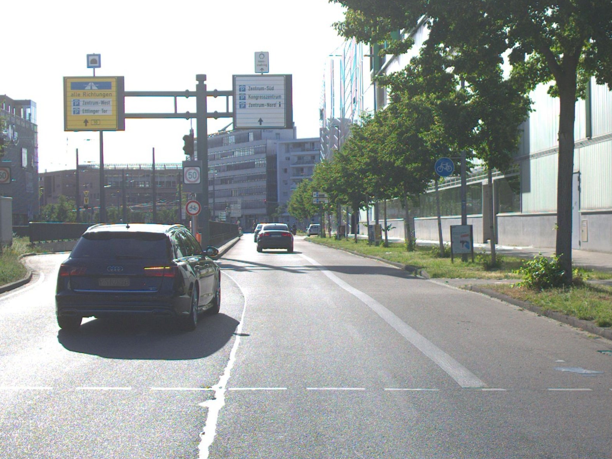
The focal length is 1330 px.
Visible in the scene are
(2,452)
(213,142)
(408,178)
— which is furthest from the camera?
(408,178)

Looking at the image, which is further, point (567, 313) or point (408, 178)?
point (408, 178)

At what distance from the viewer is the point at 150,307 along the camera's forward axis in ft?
53.6

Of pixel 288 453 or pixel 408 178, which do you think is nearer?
pixel 288 453

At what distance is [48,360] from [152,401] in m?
3.48

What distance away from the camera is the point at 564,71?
80.8 ft

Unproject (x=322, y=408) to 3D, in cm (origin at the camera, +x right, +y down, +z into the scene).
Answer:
(14, 149, 1113)

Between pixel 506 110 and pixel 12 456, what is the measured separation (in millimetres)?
26488

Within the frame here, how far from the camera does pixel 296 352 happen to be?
15691 mm

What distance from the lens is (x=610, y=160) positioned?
43.5 metres

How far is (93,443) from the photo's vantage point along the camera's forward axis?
30.6 ft

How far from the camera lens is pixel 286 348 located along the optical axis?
1625 centimetres

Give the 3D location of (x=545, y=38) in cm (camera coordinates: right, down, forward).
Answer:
(398, -315, 2196)

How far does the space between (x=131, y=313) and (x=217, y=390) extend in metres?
4.42

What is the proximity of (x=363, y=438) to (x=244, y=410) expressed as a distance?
1.61 metres

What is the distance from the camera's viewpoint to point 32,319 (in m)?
20.3

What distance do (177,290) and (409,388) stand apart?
489 centimetres

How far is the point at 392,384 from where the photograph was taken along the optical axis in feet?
41.9

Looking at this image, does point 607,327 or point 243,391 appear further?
point 607,327

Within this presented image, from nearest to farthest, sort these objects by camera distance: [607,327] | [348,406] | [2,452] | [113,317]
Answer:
[2,452]
[348,406]
[113,317]
[607,327]

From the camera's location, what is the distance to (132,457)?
8.86m

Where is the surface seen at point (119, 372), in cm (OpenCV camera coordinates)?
(-191, 145, 1362)

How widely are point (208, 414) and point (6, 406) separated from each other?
1721 mm
